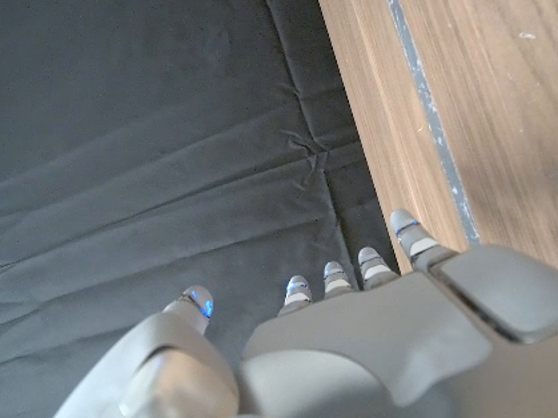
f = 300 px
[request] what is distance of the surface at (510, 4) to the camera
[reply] Looks like 128 mm.
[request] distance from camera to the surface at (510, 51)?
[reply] That's 134 mm.
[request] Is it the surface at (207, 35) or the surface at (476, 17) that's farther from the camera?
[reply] It would be the surface at (207, 35).
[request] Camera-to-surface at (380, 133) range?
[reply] It's 365 mm away.
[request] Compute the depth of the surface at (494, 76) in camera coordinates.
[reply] It's about 148 mm away.
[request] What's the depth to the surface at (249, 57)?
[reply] That's 572 mm.
